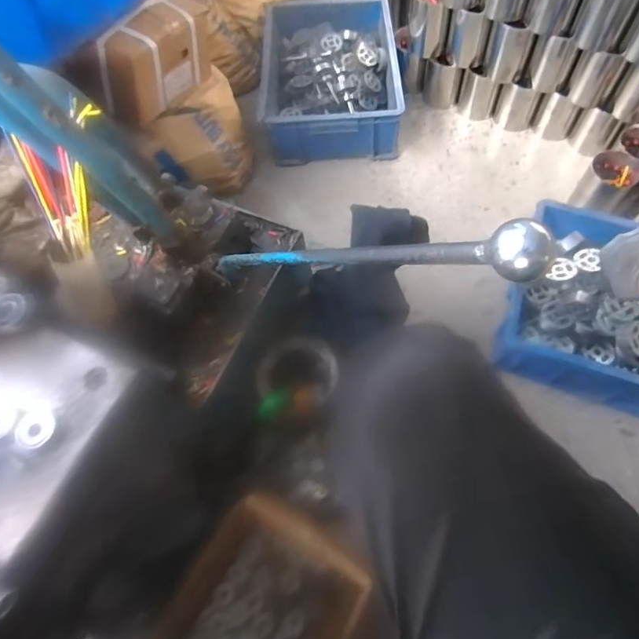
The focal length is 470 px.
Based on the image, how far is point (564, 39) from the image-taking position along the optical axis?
78.5cm

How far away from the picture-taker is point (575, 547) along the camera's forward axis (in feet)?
1.15

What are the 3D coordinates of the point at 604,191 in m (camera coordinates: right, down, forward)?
(0.576, -0.262, 0.881)

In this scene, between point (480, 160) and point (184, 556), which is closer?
point (184, 556)

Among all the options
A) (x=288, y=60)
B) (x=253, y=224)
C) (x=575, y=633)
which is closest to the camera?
(x=575, y=633)

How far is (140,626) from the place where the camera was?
0.70 m

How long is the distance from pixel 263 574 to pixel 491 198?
2.621 feet

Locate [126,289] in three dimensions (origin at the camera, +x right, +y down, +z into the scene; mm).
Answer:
(-221, -40, 564)

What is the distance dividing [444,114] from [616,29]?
389 millimetres

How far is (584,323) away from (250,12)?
3.406 ft

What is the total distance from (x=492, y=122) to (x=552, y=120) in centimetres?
13.2

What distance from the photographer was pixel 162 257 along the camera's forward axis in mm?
573

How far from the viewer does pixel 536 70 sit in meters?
0.88

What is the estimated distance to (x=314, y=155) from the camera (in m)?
0.99

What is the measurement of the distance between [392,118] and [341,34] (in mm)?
279

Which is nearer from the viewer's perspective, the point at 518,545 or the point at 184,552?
the point at 518,545

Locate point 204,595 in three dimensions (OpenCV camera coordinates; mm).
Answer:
(-156, 378, 729)

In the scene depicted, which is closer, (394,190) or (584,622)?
(584,622)

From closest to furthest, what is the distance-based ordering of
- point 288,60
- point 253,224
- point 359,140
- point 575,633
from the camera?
point 575,633 → point 253,224 → point 359,140 → point 288,60

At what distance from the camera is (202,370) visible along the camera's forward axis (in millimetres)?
620

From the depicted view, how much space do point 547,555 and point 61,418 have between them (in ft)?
1.30

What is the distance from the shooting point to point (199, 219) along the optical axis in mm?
594

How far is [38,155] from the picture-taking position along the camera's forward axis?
45.2 cm
